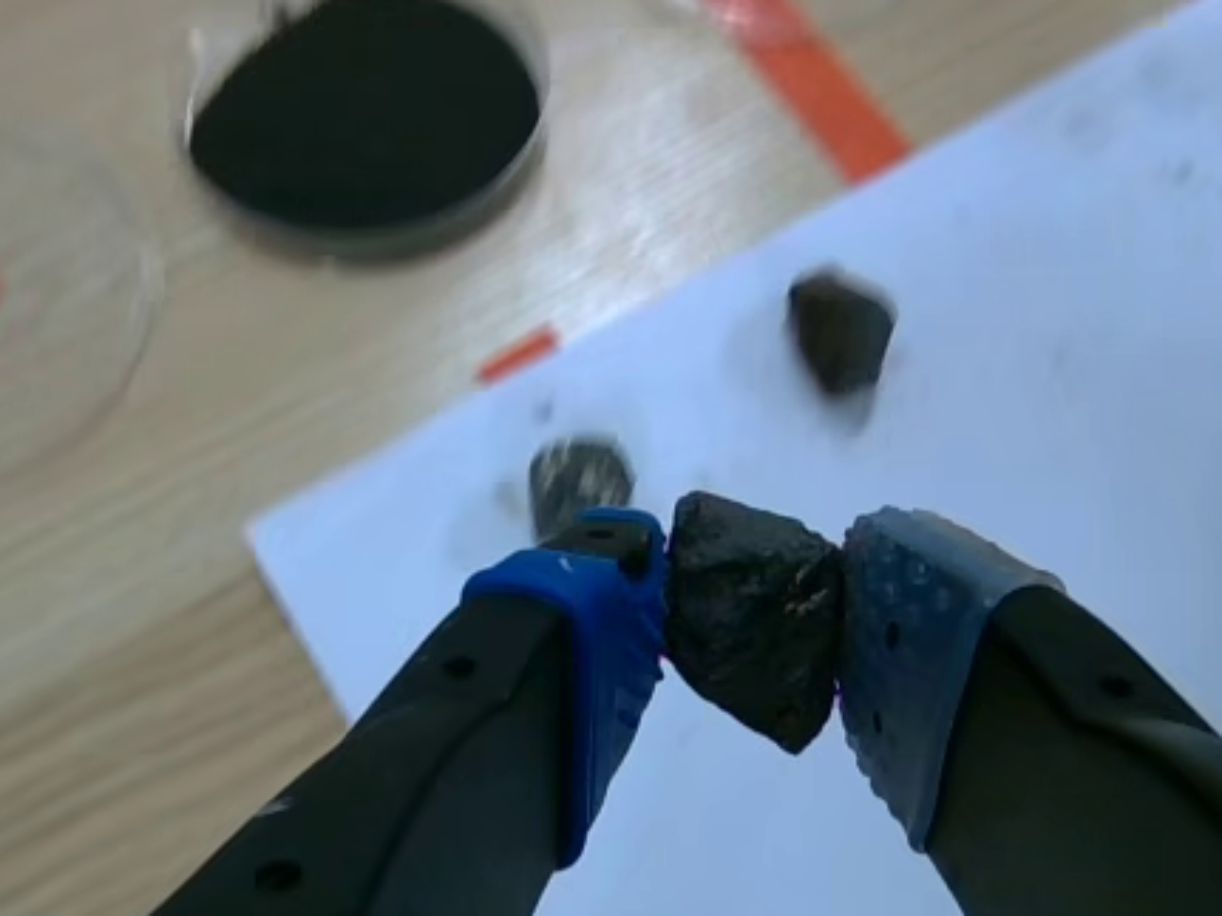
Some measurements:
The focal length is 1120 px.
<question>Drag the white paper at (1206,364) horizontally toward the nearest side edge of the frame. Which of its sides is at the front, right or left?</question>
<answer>right</answer>
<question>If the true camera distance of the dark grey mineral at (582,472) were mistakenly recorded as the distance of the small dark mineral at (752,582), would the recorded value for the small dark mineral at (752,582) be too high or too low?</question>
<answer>too high</answer>
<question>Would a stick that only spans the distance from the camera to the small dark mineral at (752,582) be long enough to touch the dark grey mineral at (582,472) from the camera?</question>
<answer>no</answer>
